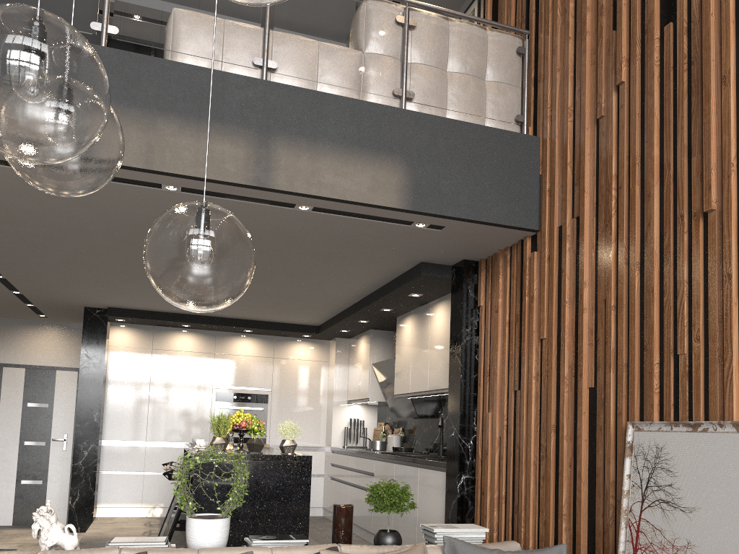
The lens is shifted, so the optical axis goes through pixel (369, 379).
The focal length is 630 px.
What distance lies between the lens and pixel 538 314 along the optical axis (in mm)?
3886

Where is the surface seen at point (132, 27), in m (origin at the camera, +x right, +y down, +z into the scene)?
(-1.25, -1.85, 3.32)

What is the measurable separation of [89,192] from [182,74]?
2.33 meters

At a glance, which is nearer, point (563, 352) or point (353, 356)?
point (563, 352)

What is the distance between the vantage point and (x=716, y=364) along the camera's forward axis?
8.52ft

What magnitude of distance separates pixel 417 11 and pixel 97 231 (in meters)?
2.53

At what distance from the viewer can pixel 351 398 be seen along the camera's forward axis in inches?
312

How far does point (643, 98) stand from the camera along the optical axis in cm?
314

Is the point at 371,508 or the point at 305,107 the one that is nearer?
the point at 305,107

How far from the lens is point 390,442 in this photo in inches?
284

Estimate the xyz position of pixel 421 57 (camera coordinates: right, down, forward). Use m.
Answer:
(0.31, -1.96, 3.84)

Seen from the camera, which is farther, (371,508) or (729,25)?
(371,508)

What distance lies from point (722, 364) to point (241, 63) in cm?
288

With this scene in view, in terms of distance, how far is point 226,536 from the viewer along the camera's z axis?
3120 millimetres

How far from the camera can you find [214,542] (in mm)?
3063

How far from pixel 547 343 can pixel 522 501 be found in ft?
3.24

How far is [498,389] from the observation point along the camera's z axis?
4.28 metres

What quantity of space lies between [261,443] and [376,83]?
8.99 ft

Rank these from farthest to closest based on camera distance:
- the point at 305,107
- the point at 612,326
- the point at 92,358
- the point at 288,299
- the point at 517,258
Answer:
the point at 92,358 > the point at 288,299 > the point at 517,258 > the point at 305,107 > the point at 612,326

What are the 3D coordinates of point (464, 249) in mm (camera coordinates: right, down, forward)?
(661, -905, 4402)

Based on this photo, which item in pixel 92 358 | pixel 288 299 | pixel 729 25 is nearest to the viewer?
pixel 729 25

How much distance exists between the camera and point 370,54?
12.2 ft

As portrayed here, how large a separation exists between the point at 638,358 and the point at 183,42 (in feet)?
9.46
